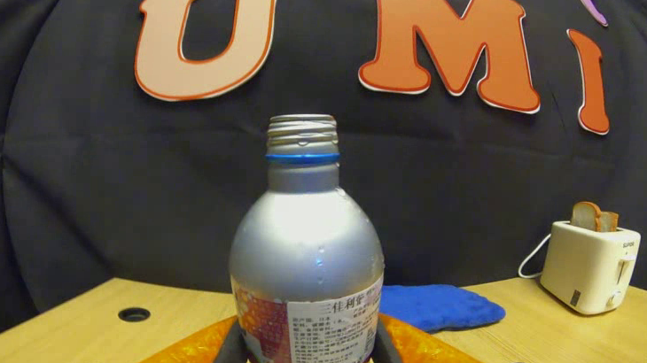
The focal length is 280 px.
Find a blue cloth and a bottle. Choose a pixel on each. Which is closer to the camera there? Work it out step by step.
Blue cloth: pixel (439, 308), depth ~ 35.5 cm
Bottle: pixel (305, 258), depth ~ 8.7 cm
Depths: 8.7 < 35.5
Closer to the camera: bottle
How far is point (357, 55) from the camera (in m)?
0.422
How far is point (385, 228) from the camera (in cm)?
47.6
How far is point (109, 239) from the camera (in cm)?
47.5
